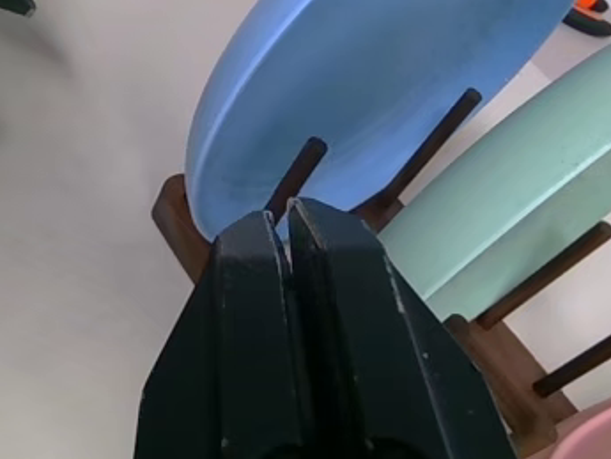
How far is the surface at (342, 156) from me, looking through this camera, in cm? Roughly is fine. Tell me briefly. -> Seen from the camera, the surface at (342, 156) lies at a depth of 32 centimeters.
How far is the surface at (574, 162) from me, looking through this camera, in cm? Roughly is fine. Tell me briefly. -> Seen from the camera, the surface at (574, 162) lies at a depth of 16 centimeters.
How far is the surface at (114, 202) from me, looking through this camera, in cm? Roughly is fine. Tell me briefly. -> Seen from the camera, the surface at (114, 202) lies at a depth of 31 centimeters.
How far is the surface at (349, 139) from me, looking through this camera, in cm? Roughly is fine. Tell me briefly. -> Seen from the camera, the surface at (349, 139) lies at a depth of 31 centimeters.
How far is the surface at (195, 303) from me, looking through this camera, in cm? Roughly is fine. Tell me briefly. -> Seen from the camera, the surface at (195, 303) lies at a depth of 7 centimeters.
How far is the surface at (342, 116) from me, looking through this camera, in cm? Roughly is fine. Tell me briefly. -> Seen from the camera, the surface at (342, 116) lies at a depth of 29 centimeters.
